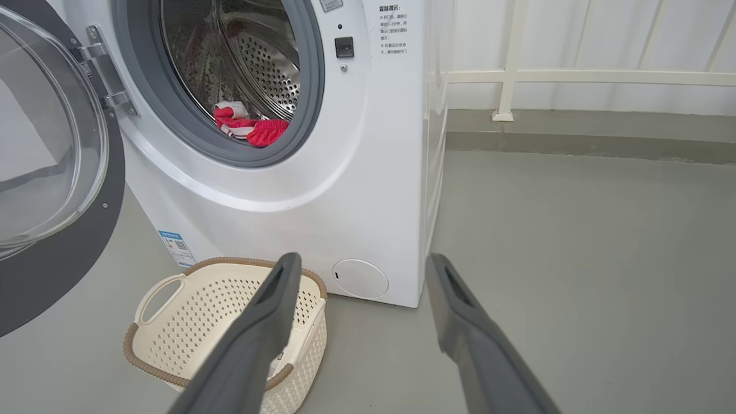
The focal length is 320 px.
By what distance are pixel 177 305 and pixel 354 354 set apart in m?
0.323

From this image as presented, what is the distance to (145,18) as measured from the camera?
1.455 ft

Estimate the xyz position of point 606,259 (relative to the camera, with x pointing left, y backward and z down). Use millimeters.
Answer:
(-492, -665, 110)

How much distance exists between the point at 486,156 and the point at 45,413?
1.260 metres

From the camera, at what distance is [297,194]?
0.519m

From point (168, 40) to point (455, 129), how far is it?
0.881 m

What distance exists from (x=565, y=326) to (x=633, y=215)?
0.423 meters

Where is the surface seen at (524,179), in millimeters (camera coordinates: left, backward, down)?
(-460, -954, -79)

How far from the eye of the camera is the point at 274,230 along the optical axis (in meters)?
0.562

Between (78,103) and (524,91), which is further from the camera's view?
(524,91)

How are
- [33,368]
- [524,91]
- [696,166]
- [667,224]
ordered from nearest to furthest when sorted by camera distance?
[33,368]
[667,224]
[696,166]
[524,91]

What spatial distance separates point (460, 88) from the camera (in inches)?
46.23

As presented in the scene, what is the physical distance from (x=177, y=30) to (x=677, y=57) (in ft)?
4.466

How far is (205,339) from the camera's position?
22.99 inches

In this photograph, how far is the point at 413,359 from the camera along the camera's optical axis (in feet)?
1.711

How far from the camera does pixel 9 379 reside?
0.541 metres

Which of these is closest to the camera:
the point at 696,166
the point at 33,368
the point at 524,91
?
the point at 33,368

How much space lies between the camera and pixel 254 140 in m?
0.544

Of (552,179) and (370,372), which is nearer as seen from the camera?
(370,372)

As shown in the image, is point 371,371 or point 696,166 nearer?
point 371,371

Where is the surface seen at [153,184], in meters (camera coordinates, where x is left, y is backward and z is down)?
(0.415, -0.587, -0.044)

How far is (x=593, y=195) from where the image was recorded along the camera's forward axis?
86.3 centimetres

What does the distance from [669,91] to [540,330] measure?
1053 millimetres
